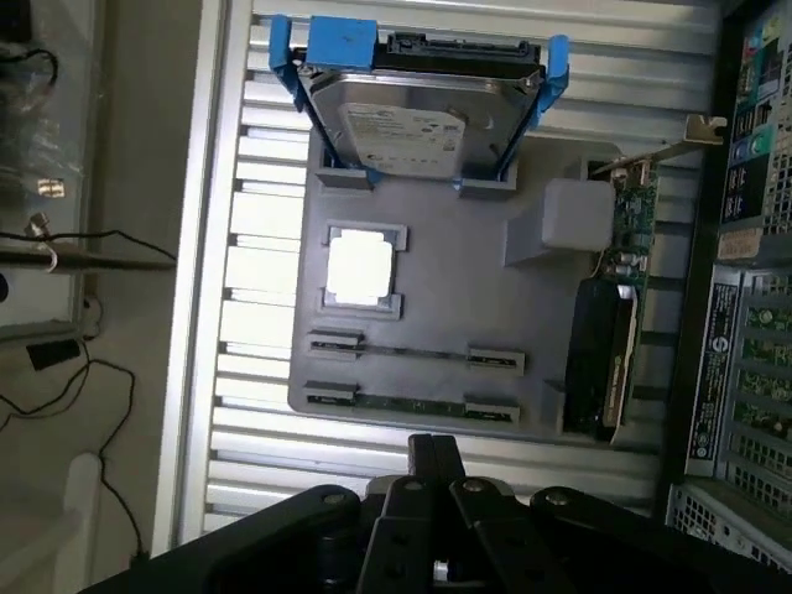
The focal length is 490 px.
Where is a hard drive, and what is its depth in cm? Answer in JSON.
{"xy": [421, 125], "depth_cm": 23.9}
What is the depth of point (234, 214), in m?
0.354
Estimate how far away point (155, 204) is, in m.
1.195
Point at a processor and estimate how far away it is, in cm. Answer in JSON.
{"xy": [363, 267], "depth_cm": 33.0}
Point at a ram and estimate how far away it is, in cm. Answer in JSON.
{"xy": [408, 404], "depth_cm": 34.1}
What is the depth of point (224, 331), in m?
0.356
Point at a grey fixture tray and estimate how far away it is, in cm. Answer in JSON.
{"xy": [470, 296], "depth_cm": 34.0}
